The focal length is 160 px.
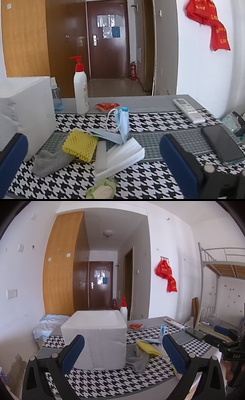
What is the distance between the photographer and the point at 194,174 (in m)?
0.070

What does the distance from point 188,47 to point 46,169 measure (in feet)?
4.839

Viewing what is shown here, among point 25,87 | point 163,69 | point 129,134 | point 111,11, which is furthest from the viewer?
point 111,11

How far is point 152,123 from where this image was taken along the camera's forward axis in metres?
0.483

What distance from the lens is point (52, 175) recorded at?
27.3 centimetres

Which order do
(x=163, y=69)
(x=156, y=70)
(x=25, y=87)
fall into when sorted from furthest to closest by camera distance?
(x=156, y=70) → (x=163, y=69) → (x=25, y=87)

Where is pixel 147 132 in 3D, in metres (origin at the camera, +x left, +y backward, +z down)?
(-0.073, -0.437, 0.093)

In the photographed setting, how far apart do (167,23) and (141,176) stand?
1.651 meters

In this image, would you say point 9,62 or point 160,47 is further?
point 160,47

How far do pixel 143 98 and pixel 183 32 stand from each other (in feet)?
3.285

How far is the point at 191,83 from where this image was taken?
1.483 m

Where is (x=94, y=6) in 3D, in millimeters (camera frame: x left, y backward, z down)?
(613, -3419, -2295)

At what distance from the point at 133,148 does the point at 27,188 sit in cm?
22.9

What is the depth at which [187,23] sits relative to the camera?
50.21 inches

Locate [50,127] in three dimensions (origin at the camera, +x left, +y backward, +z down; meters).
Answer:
(0.195, -0.398, 0.079)

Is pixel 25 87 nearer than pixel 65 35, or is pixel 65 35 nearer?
pixel 25 87

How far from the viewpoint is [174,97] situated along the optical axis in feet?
2.259

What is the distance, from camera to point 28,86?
0.982ft

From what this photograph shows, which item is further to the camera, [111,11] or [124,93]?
[111,11]

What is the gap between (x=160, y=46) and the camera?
192.1cm

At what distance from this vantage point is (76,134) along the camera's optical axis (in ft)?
1.184

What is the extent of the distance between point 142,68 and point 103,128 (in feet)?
9.445

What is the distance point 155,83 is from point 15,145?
2.288 m
